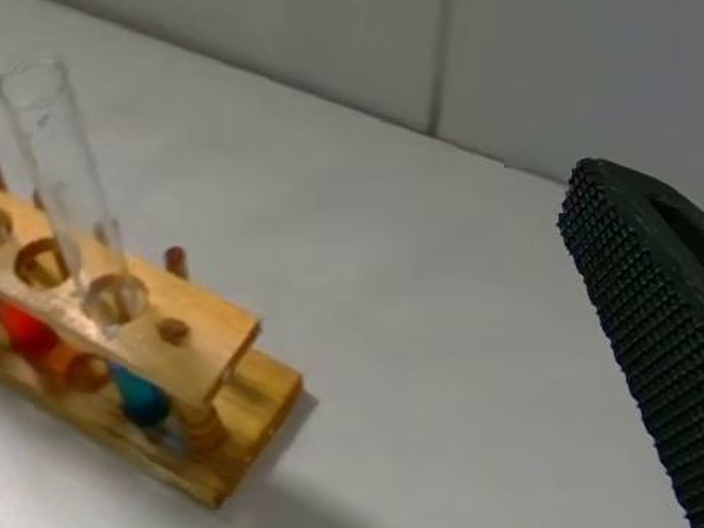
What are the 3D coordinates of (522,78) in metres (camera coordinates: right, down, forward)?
(0.070, -0.080, 0.434)

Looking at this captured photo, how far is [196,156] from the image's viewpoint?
1.553 ft

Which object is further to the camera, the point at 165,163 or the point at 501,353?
the point at 165,163

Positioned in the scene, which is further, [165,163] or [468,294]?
[165,163]

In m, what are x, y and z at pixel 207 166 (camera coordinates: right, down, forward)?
(-0.071, -0.048, 0.469)

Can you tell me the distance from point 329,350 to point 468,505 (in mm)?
82

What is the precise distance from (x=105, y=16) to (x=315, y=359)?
0.266 m

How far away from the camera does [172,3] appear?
0.509 metres

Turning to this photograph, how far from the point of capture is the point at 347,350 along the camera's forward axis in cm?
40.5

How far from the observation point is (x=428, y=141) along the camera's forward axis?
48.4 cm

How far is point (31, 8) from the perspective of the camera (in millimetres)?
550

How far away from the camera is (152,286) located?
31.0 cm

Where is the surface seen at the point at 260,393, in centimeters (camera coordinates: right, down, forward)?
(-3.6, 5.0, 37.2)

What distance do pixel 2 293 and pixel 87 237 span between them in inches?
2.43

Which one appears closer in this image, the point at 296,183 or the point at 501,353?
the point at 501,353

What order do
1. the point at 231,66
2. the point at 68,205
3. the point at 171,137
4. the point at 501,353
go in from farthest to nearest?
the point at 231,66 → the point at 171,137 → the point at 501,353 → the point at 68,205

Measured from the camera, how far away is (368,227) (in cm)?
44.8

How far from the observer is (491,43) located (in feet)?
1.408

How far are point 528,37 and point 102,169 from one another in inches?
8.09

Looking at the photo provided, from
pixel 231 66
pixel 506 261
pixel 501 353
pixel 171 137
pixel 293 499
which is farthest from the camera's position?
pixel 231 66

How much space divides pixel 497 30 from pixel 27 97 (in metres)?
0.247

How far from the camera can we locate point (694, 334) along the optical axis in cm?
10.6

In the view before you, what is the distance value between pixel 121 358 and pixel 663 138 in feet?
0.809
